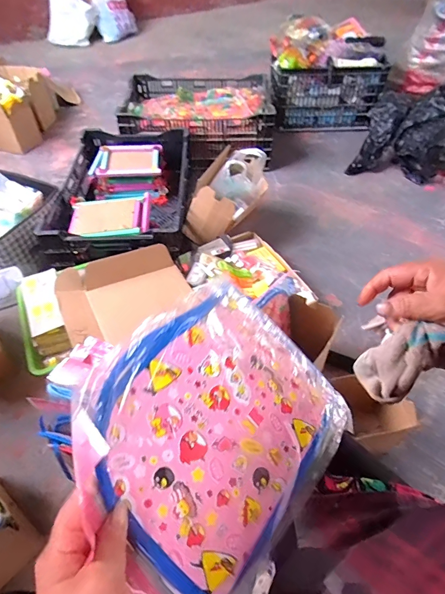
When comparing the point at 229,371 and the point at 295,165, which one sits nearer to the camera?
the point at 229,371

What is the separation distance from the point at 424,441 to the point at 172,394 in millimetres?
771

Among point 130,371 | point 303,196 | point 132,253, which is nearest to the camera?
point 130,371

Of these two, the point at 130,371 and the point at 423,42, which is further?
the point at 423,42

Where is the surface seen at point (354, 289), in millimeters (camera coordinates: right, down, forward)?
(410, -22, 1171)

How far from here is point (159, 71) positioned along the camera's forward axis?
2493 millimetres

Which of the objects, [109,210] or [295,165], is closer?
[109,210]

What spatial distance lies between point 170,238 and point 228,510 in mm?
833

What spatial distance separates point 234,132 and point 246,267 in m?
0.686

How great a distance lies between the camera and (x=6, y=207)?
45.42 inches

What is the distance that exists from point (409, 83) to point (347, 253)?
1.098 m

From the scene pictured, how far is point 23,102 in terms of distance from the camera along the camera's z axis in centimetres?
160.0

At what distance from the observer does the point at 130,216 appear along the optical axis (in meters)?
1.106

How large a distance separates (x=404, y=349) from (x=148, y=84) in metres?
1.763

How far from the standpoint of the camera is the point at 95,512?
26.9 centimetres

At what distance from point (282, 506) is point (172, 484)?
4.46 inches

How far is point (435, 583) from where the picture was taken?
0.700ft

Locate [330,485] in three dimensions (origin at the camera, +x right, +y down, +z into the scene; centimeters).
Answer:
(11.1, 19.2, 38.2)

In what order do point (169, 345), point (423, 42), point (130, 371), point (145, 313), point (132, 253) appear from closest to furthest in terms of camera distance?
point (130, 371), point (169, 345), point (145, 313), point (132, 253), point (423, 42)

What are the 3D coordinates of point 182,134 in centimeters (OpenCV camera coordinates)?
(-14.9, -61.0, 141.2)

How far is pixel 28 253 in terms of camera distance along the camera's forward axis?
1107 millimetres

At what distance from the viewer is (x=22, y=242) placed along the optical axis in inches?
42.79

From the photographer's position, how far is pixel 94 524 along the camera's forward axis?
266 mm
